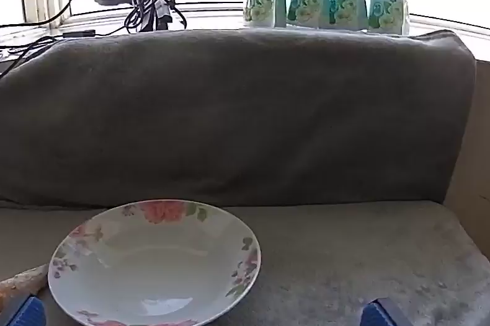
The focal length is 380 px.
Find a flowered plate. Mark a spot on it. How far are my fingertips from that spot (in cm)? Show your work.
Where the fingertips would meet: pixel (203, 295), depth ≈ 12.9 cm
Flowered plate: pixel (147, 269), depth ≈ 33.7 cm
Ahead = object depth - fingertip depth = 33.7 - 12.9 = 20.8 cm
Right of the fingertips ≈ -4.8 cm
Down from the fingertips ≈ 3.5 cm
Total distance = √(ahead² + right² + down²) = √(20.8² + (-4.8)² + 3.5²) = 21.6 cm
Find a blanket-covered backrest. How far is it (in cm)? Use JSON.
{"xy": [292, 116], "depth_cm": 38.2}
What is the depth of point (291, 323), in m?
0.279
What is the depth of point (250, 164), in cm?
41.5
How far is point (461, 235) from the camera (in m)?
0.344
